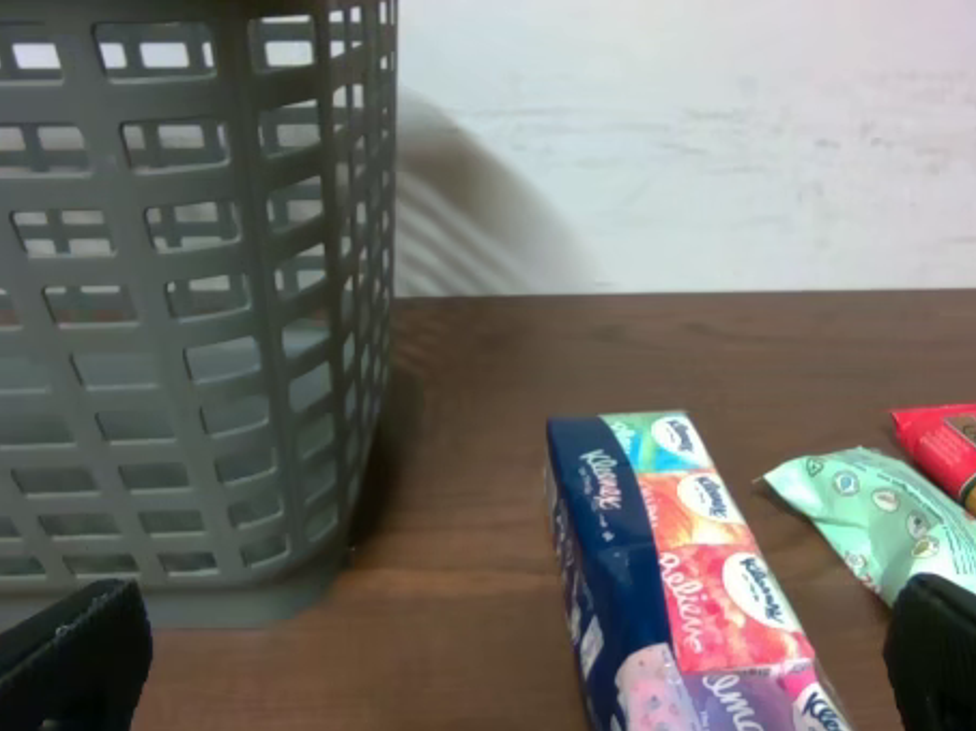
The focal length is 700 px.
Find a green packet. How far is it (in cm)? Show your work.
Position in the image: (901, 534)
Edges: (884, 597), (956, 506)
Size in the image = √((956 − 884)² + (597 − 506)²) = 116 px
Real size ≈ 5.1 cm
Distance from the camera = focal length × real size ÷ size in the image = 700 × 5.1 ÷ 116 = 30.8 cm
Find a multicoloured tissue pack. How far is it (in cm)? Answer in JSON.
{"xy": [706, 697], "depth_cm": 20.9}
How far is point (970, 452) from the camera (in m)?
0.372
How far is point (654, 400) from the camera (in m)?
0.471
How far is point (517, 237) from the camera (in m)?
0.603
